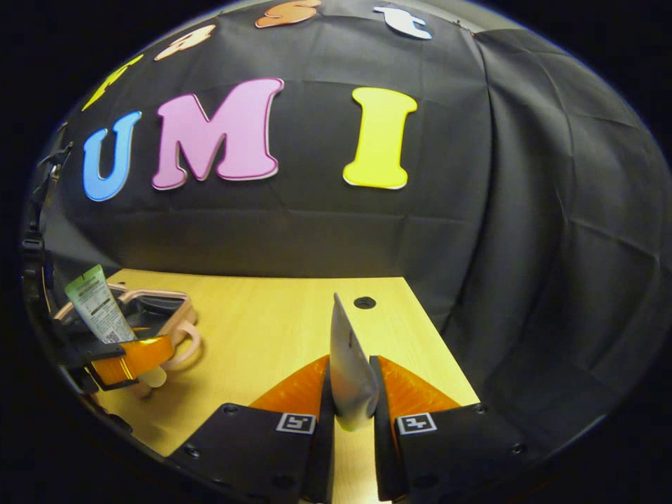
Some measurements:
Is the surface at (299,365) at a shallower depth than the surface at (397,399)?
No
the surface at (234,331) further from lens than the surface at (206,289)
No
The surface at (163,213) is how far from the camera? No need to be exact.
Around 51 centimetres
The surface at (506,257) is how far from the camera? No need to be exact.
Around 51 centimetres
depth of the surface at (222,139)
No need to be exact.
Around 43 centimetres
